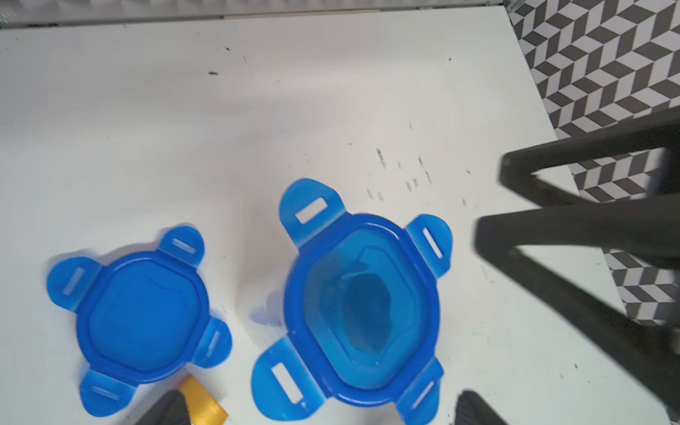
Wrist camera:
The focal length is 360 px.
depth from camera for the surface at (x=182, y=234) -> 28.1 centimeters.
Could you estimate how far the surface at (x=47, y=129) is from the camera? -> 25.3 centimeters.
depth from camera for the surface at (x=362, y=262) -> 20.3 centimeters.
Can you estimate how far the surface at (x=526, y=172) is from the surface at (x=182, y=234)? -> 23.9 centimeters.
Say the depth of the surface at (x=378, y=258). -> 20.7 centimeters.
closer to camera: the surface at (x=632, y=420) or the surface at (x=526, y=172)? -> The surface at (x=526, y=172).
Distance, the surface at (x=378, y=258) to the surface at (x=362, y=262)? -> 1.0 centimeters.
